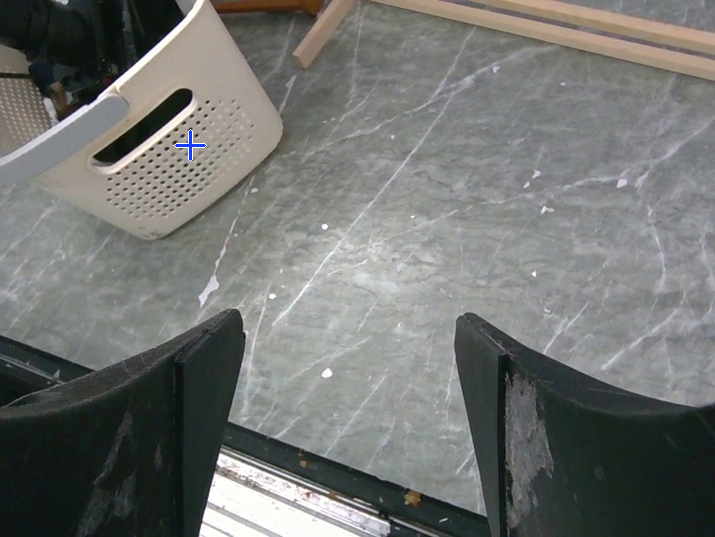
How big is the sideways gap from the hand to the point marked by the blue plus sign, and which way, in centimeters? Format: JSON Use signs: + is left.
{"left_cm": 17.9}
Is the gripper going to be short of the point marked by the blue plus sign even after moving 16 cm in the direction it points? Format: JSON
{"answer": true}
